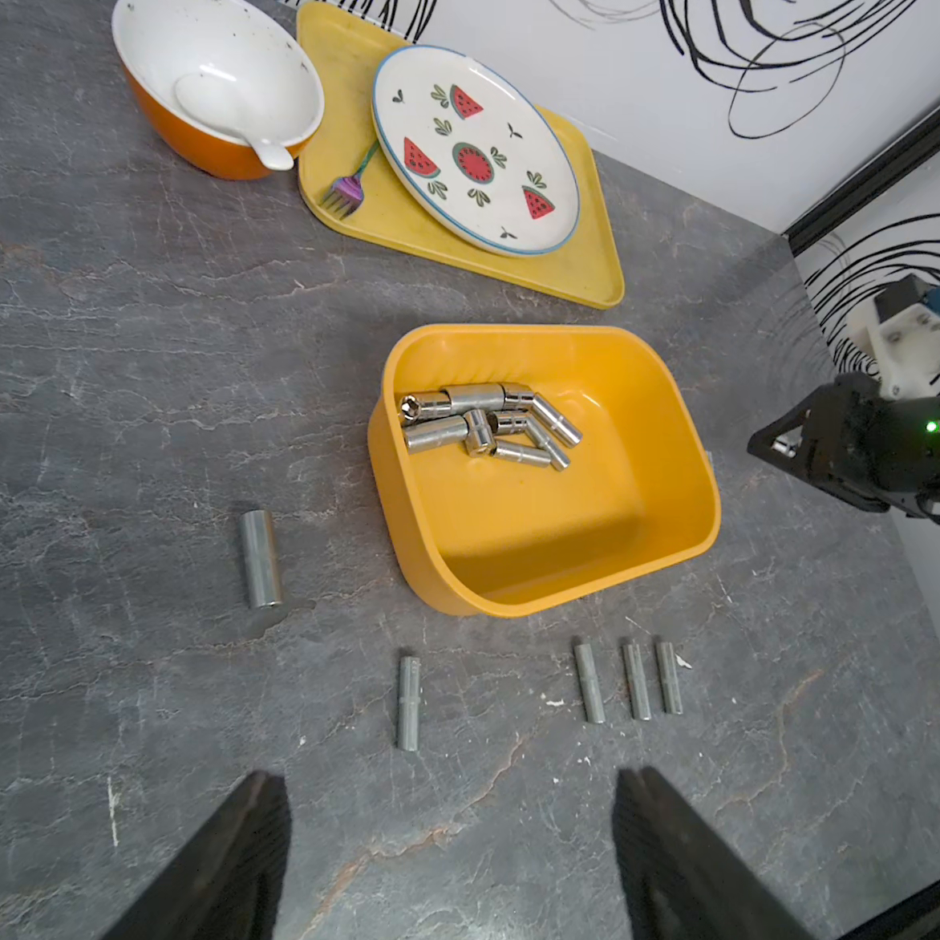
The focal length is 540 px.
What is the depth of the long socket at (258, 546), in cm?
26.7
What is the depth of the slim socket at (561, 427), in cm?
39.7
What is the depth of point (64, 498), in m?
0.259
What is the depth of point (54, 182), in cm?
30.8
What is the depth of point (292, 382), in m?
0.334
